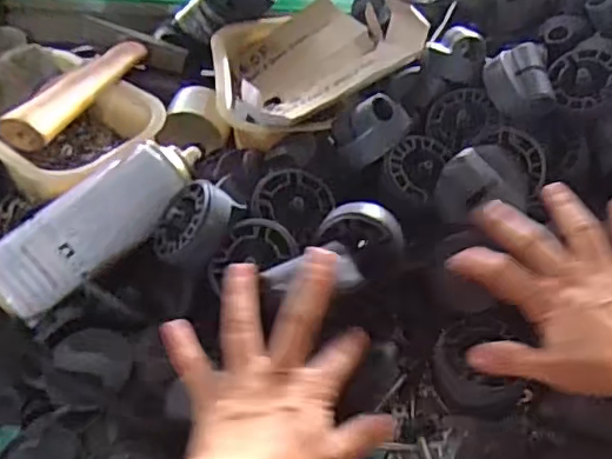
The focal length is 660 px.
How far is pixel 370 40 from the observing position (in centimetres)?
65.0

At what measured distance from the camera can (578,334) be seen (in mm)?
382

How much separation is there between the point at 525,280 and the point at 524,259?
0.59 inches

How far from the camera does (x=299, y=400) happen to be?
0.375 metres

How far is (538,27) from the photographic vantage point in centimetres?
63.1

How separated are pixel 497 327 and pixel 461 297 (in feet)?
0.110

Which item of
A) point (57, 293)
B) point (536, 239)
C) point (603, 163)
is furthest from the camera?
point (603, 163)

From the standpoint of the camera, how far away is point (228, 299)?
42.3cm

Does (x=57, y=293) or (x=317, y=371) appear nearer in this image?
(x=317, y=371)

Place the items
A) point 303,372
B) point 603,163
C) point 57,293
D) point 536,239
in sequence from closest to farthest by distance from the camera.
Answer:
point 303,372
point 536,239
point 57,293
point 603,163

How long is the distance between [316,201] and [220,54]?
23.0 cm

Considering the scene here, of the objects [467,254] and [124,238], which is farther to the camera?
[124,238]

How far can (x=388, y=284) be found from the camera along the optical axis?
48.2 cm

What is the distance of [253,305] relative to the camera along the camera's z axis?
1.385 ft

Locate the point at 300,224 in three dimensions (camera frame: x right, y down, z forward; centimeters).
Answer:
(-0.4, -0.4, 49.9)

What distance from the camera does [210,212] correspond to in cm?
47.0

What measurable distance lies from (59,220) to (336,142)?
0.229 metres

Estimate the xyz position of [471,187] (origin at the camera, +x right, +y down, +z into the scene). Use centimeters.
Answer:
(12.1, -3.0, 47.6)

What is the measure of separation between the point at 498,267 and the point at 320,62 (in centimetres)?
33.0

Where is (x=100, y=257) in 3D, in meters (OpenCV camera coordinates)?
(-0.149, 0.020, 0.490)

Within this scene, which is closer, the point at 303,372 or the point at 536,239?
the point at 303,372

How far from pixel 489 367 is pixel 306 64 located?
1.260 feet

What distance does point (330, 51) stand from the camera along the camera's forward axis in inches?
26.88
